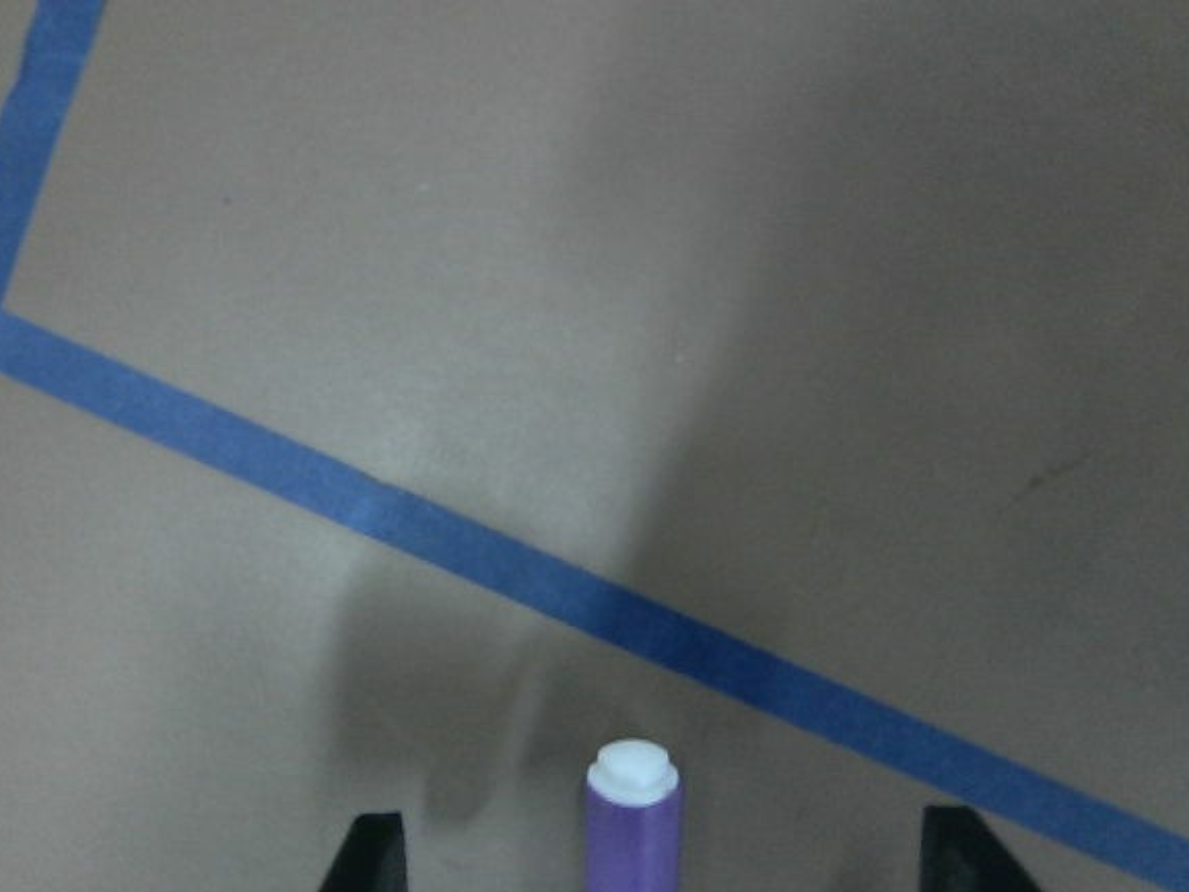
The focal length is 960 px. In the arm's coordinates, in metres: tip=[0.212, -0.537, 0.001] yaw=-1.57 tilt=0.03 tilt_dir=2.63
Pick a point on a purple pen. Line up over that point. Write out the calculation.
Purple pen: at (631, 870)
Spot straight below the gripper: (658, 840)
Gap right in the picture ≈ -0.005 m
Gap up in the picture ≈ -0.004 m
Picture right, in the arm's axes = (cos(yaw), sin(yaw)) = (cos(-1.57), sin(-1.57)) = (0.001, -1.000)
Picture up, in the arm's axes = (-sin(yaw), cos(yaw)) = (1.000, 0.001)
Move = gap right × picture right + gap up × picture up = -0.005 × (0.001, -1.000) + (-0.004) × (1.000, 0.001) = (-0.004, 0.005) m
Goal = tip + move = (0.212, -0.537) + (-0.004, 0.005) = (0.208, -0.532) m
Distance to move = √((-0.004)² + 0.005²) = 0.006 m
Lined up to begin with (within 0.02 m)? 0.006 < 0.02, so yes
